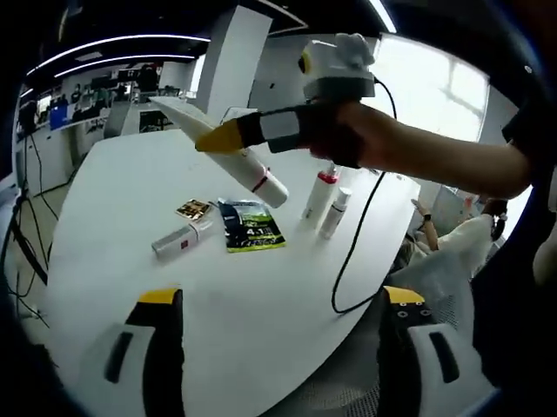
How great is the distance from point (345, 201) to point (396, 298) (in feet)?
0.949

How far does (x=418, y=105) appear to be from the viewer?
1.609 metres

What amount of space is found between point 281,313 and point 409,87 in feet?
9.176

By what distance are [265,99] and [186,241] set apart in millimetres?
3729

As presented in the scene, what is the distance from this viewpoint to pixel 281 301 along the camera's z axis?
25.7cm

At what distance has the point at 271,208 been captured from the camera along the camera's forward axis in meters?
0.457

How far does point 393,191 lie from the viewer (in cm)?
91.9

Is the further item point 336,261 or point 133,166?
point 133,166

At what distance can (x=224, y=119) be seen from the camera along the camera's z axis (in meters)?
1.136

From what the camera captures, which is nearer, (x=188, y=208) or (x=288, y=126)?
(x=288, y=126)

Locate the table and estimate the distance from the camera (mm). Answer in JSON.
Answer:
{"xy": [130, 200], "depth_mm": 334}

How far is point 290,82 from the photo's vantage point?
278.3 cm

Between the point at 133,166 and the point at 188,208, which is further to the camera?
the point at 133,166

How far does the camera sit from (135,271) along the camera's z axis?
0.211 meters

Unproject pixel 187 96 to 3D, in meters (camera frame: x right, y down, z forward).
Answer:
(-2.827, -3.327, 4.229)

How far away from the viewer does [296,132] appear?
14.6cm

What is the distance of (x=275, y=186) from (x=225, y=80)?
2992mm

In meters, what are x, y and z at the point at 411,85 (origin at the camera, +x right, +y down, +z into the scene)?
(1.721, -1.627, 1.561)
